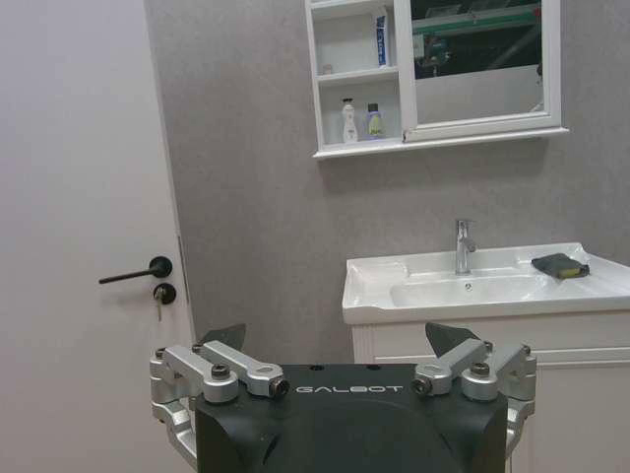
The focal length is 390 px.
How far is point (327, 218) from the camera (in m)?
1.388
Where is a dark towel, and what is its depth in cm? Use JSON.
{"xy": [556, 265], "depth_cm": 120.6}
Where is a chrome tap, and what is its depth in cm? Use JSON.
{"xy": [465, 246], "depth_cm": 126.9}
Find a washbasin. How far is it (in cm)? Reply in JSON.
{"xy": [408, 288], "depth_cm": 125.9}
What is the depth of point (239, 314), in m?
1.479
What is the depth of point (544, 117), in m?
1.157
